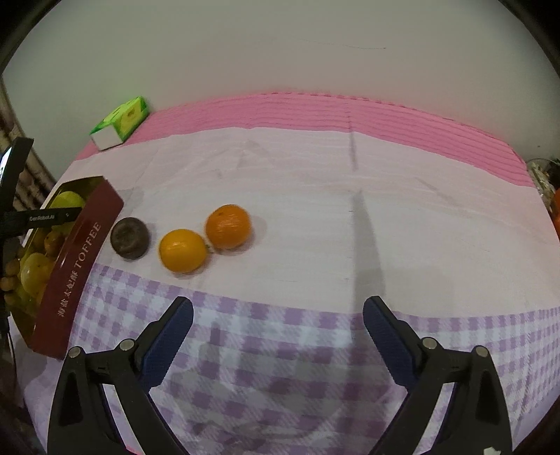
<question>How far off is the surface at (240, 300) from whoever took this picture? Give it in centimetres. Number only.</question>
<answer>15.9</answer>
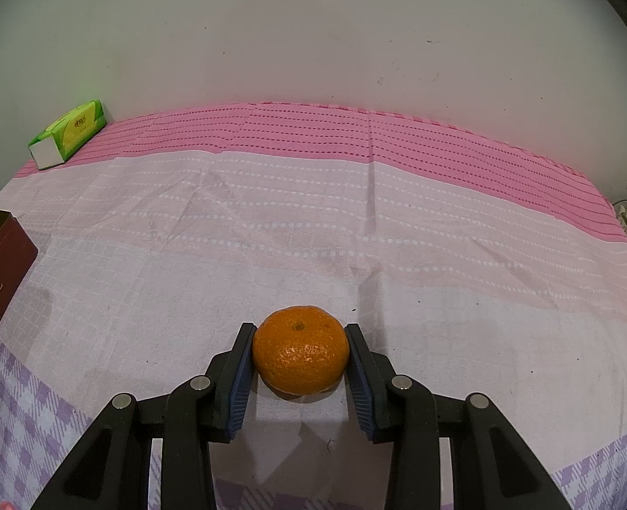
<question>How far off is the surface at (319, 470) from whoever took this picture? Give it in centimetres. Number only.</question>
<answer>8.4</answer>
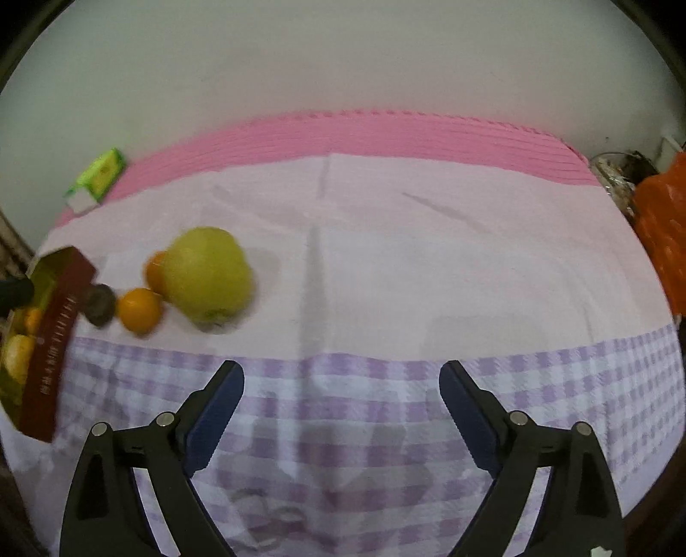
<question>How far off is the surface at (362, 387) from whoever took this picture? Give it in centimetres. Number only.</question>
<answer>14.1</answer>
